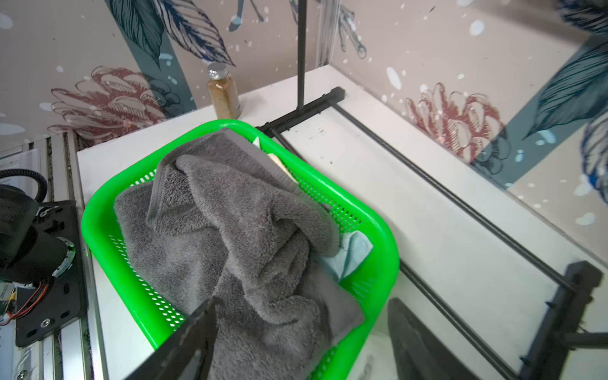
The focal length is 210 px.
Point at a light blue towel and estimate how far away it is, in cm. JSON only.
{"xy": [353, 254], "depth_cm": 30.5}
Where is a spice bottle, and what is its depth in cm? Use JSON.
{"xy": [224, 92], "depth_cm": 47.2}
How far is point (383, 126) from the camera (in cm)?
55.3
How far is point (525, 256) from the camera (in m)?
0.368
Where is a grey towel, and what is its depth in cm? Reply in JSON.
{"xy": [230, 214], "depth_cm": 21.6}
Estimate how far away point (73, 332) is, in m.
0.286
